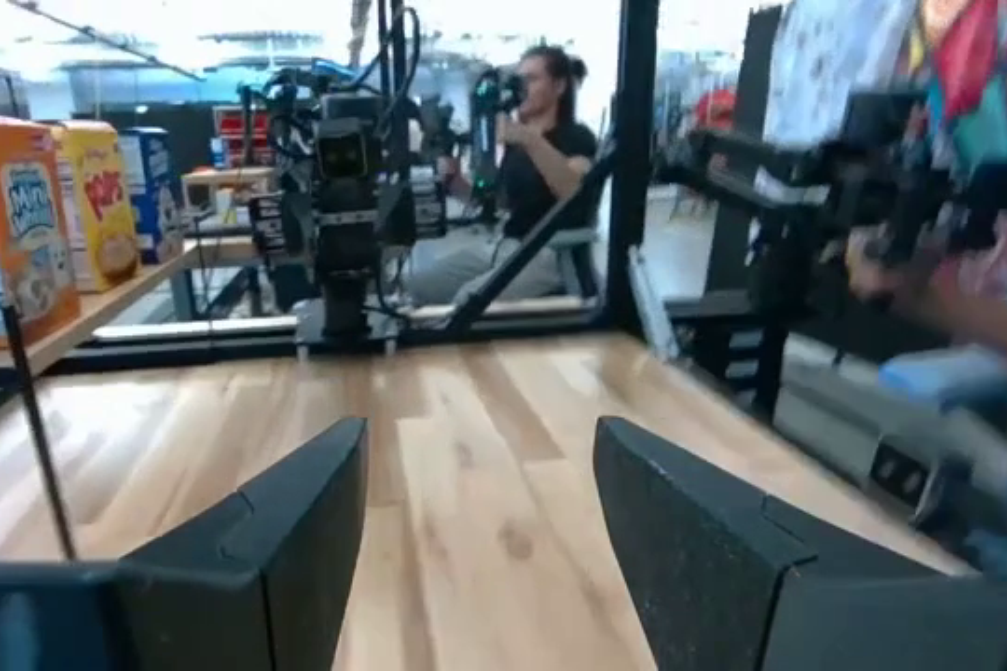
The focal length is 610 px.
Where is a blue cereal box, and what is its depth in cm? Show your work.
Position in the image: (155, 185)
Edges: (143, 128), (167, 258)
Size in pixels = √((167 - 143)² + (258 - 128)²) = 132 px
Real size ≈ 12.1 cm
Depth = focal length · real size / size in pixels = 610 · 12.1 / 132 = 55.9 cm
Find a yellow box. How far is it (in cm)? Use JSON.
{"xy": [101, 222], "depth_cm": 47.0}
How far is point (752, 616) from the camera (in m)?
0.062
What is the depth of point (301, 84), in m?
0.642
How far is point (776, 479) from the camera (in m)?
0.453
